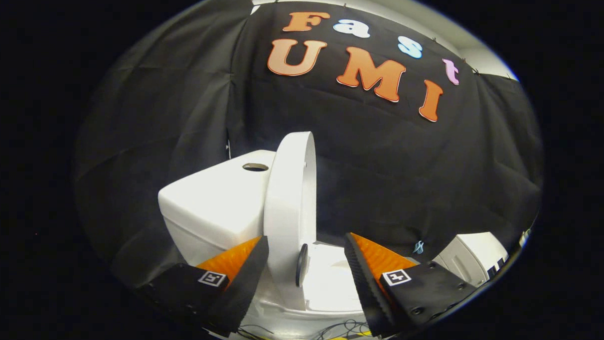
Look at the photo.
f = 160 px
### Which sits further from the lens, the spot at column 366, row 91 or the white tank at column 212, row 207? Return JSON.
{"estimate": "spot at column 366, row 91"}

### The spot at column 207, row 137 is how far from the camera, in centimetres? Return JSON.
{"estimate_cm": 88.1}

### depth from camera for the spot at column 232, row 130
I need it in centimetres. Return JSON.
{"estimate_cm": 104.7}

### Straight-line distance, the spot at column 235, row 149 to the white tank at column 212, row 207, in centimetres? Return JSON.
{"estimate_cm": 104.9}

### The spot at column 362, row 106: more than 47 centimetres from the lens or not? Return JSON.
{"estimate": true}

